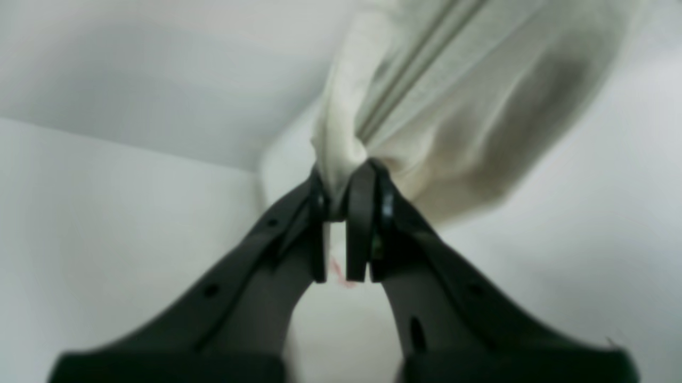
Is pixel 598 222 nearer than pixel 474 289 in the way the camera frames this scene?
No

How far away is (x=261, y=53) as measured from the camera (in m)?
0.55

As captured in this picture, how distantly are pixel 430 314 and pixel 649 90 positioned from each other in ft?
1.19

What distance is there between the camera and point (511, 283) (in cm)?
32.3

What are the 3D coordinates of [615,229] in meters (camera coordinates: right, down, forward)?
(0.256, 0.033, 0.272)

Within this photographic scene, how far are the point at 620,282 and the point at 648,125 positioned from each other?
15.1cm

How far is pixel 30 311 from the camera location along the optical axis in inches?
16.49

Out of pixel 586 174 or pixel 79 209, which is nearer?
pixel 586 174

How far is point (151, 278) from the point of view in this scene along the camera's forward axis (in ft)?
1.79

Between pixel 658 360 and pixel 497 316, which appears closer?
pixel 497 316

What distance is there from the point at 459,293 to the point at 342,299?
447 mm

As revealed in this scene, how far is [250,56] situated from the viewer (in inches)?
21.45

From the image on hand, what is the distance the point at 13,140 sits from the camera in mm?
476

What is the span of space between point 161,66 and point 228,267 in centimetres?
59.4

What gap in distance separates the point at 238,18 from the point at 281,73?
0.430ft

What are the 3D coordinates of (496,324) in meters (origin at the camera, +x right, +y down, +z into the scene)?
(0.028, 0.024, 0.053)

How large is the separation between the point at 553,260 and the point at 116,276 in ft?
2.19

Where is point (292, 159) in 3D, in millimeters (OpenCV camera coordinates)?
(-130, -83, 693)

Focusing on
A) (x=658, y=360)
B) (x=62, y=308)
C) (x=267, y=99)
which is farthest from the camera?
(x=267, y=99)

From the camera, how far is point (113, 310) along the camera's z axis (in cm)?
48.9

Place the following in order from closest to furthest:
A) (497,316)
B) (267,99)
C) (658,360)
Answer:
1. (497,316)
2. (658,360)
3. (267,99)

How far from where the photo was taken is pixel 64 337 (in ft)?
1.42

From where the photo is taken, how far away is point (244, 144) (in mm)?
733
